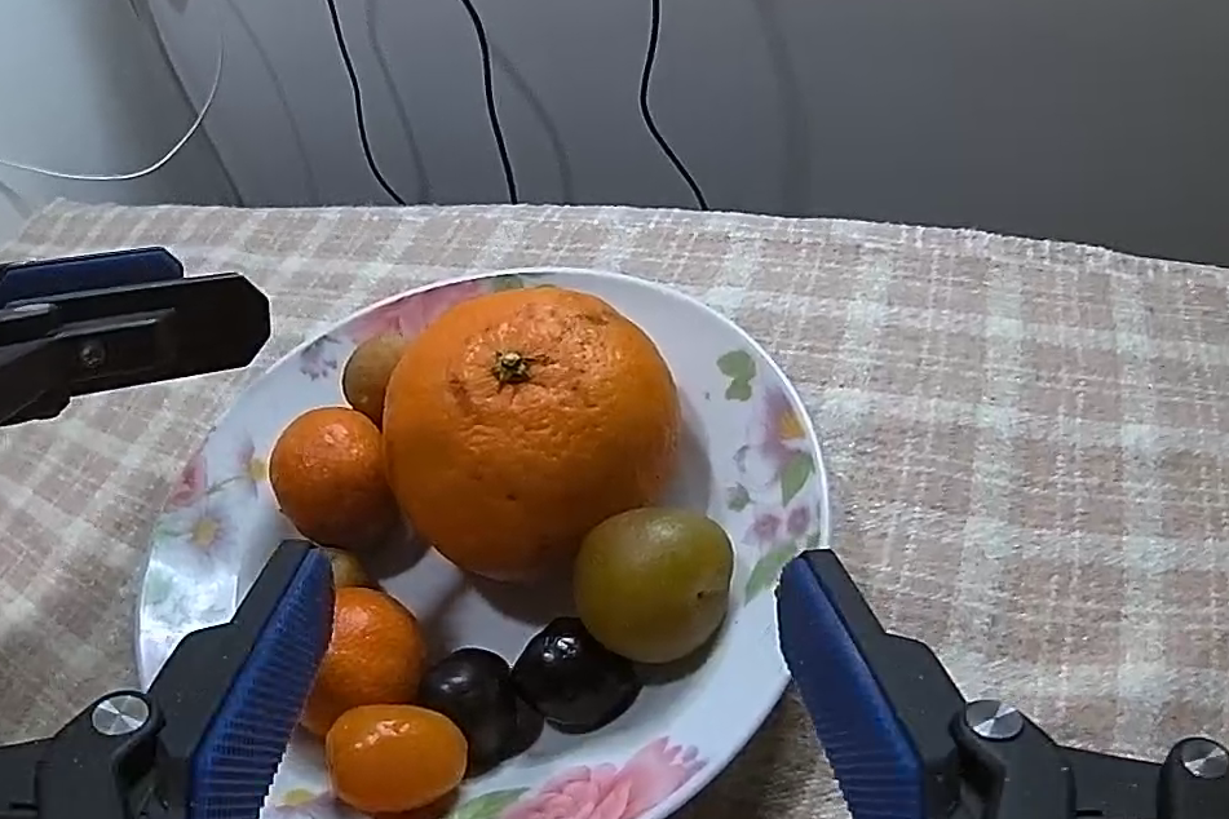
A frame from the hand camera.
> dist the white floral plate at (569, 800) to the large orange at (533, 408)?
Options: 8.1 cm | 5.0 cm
8.1 cm
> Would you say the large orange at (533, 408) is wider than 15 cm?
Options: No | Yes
No
